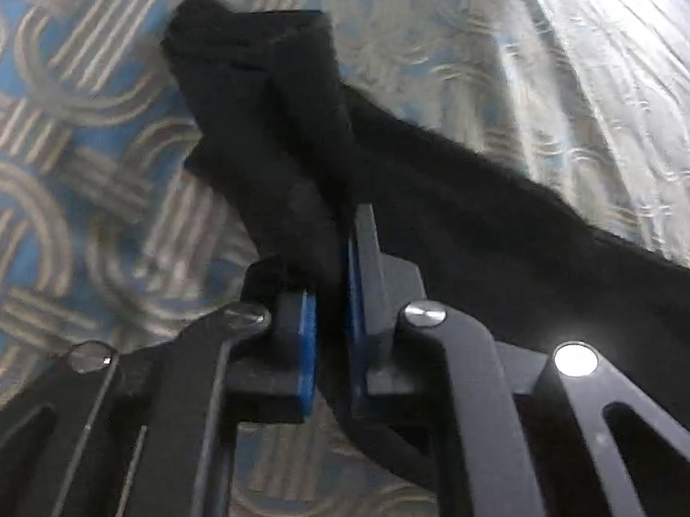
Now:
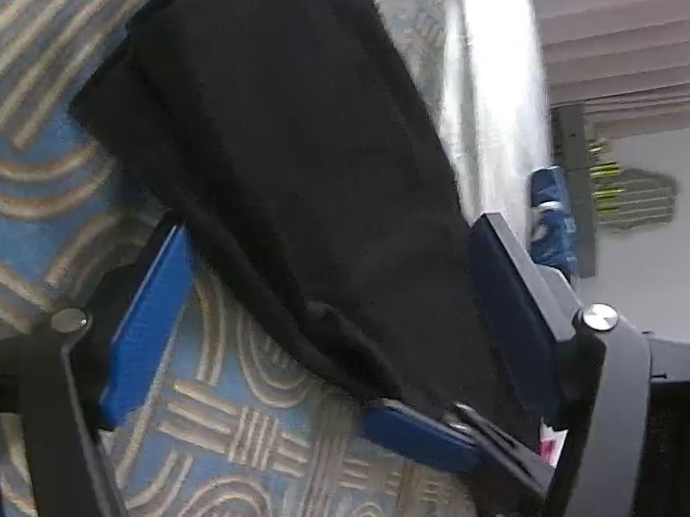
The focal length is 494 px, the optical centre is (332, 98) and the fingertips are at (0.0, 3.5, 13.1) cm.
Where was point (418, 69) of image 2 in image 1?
[470, 100]
